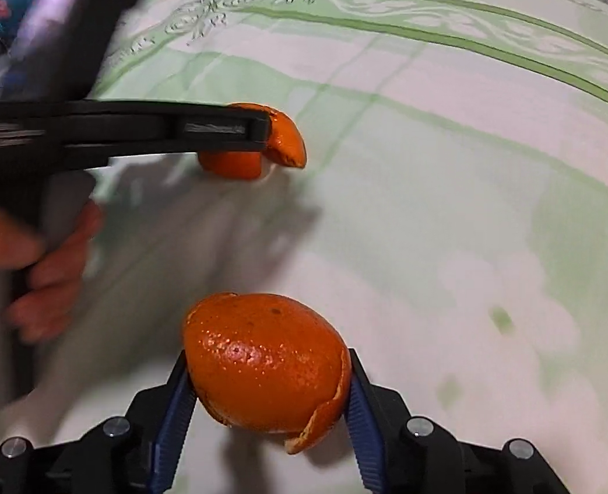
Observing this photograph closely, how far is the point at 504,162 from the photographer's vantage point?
0.174 m

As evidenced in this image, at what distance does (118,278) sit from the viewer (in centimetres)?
19.0

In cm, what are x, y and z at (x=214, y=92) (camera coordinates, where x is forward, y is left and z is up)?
(27.8, 7.3, 13.2)

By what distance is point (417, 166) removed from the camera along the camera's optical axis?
18.9cm

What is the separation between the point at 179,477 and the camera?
124mm

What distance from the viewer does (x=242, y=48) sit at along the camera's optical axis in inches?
12.27

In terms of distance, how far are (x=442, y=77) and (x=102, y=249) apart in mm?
263

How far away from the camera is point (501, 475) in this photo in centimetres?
6.3

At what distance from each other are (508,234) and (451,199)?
35mm

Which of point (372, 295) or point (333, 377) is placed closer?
point (333, 377)

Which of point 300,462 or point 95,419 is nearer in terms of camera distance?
point 300,462

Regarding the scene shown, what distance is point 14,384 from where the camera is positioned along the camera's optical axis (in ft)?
0.375

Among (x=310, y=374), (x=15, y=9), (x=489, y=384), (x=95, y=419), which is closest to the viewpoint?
(x=310, y=374)

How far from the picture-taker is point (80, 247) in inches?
5.46

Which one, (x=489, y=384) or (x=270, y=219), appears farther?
(x=270, y=219)

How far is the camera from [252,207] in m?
0.200

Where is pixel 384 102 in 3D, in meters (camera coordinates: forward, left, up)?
(0.224, -0.055, 0.097)

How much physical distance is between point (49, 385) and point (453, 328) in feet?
0.690

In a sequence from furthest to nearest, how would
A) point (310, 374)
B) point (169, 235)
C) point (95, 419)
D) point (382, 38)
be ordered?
point (382, 38), point (169, 235), point (95, 419), point (310, 374)

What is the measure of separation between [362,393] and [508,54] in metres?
0.274

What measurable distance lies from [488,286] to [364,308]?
57 mm

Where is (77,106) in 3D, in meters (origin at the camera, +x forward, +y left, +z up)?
(0.094, 0.073, 0.048)

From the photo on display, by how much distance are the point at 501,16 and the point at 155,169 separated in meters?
0.342
